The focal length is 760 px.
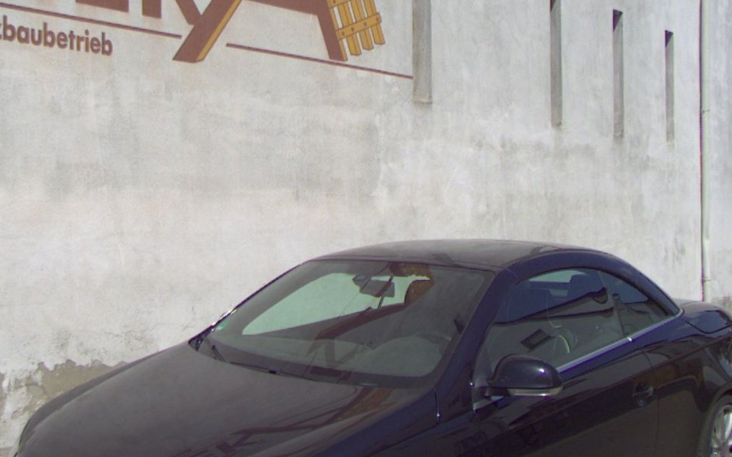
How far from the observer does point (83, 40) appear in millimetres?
3794

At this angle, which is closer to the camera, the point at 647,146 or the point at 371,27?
the point at 371,27

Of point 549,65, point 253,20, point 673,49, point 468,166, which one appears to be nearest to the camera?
point 253,20

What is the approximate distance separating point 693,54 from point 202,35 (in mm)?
7088

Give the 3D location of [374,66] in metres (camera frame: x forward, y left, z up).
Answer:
(5.43, -0.04, 1.11)

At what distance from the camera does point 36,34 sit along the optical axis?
360 cm

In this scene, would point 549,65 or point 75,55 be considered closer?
point 75,55

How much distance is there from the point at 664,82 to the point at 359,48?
491 cm

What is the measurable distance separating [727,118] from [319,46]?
7.05 meters

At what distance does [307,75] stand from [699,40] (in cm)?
639

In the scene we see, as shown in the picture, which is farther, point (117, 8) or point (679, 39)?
point (679, 39)

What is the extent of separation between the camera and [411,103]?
18.9 ft

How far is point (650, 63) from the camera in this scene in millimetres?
8657

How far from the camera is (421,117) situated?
230 inches

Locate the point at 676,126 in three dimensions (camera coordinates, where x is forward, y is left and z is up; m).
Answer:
(9.24, -3.44, 1.12)

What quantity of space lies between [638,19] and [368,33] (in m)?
4.29

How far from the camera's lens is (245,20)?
459 centimetres

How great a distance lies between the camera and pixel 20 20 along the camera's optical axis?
3511mm

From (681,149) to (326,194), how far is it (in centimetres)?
564

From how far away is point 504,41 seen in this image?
6672mm

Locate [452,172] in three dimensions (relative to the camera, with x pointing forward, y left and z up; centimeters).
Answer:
(611, -65, 43)

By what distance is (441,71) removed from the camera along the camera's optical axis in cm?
601

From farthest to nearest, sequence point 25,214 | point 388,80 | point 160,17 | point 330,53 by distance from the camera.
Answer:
point 388,80 > point 330,53 > point 160,17 > point 25,214
